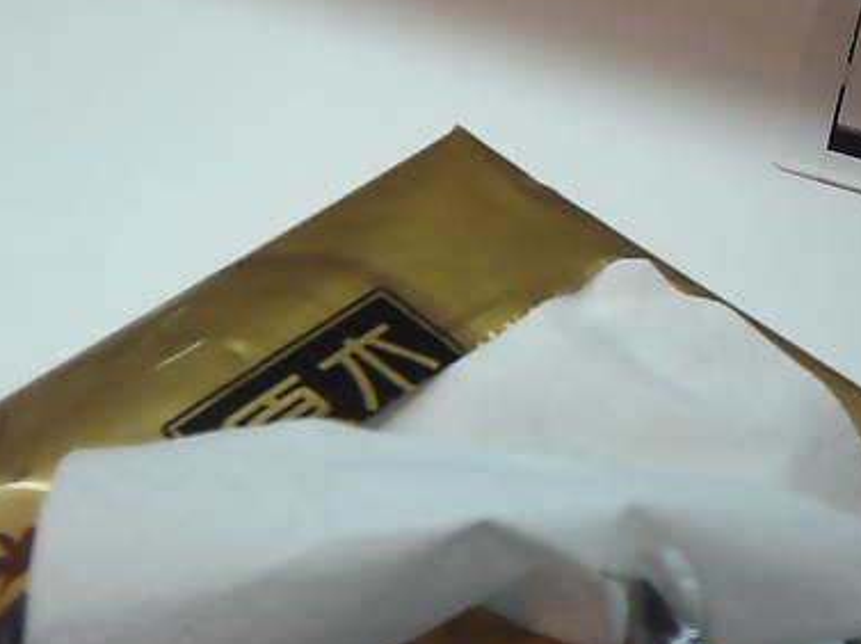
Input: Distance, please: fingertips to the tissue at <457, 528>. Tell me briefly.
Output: Roughly 15 millimetres.
